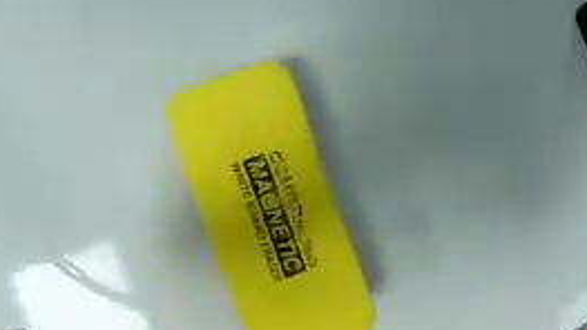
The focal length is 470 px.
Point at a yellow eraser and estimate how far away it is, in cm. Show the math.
Location: (242, 134)
Edges: (210, 235), (332, 192)
Apparent size = sqrt((332 - 210)^2 + (235 - 192)^2) = 129 px
Real size: about 4.7 cm
Depth = focal length * real size / apparent size = 470 * 4.7 / 129 = 17.1 cm
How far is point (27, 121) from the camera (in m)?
0.185
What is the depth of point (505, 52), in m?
0.215
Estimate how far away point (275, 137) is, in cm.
17.2
